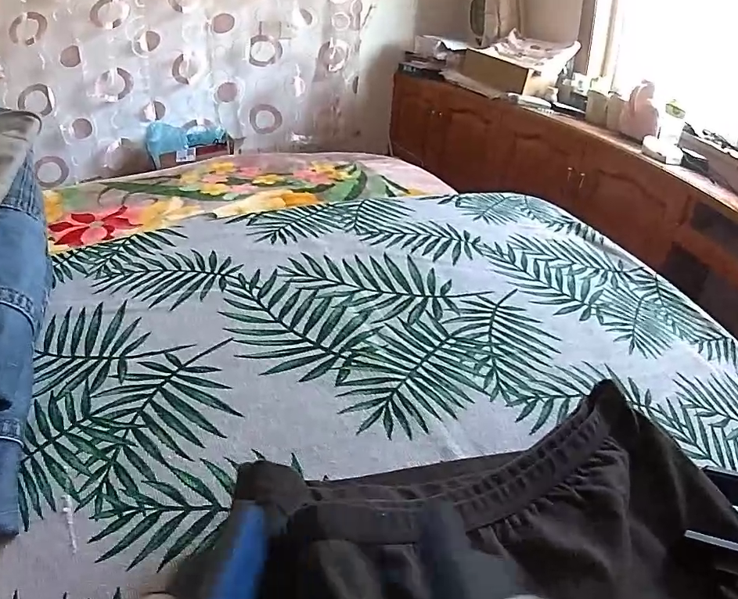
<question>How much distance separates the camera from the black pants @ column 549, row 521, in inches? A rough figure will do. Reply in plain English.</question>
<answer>It's roughly 6 in from the lens.</answer>
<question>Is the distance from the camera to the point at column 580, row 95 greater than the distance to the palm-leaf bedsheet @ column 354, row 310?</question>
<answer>Yes</answer>
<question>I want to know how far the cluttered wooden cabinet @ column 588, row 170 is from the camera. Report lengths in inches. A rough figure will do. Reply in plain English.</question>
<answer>Looks like 56 in.</answer>
